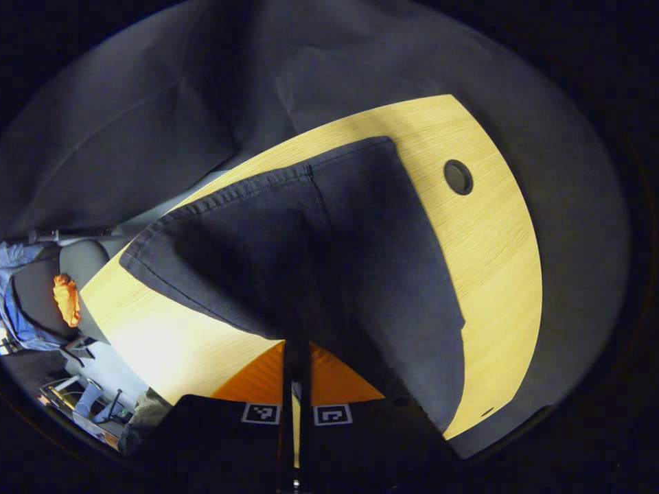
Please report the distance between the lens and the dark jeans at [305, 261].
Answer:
Roughly 10.0 inches from the viewpoint.
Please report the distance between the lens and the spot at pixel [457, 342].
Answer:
Roughly 11.3 inches from the viewpoint.
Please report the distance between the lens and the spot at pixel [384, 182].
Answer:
Roughly 10.3 inches from the viewpoint.
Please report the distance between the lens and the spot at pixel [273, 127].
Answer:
Roughly 27.3 inches from the viewpoint.
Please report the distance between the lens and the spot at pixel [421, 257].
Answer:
Roughly 10.6 inches from the viewpoint.
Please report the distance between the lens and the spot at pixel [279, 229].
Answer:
Roughly 9.8 inches from the viewpoint.
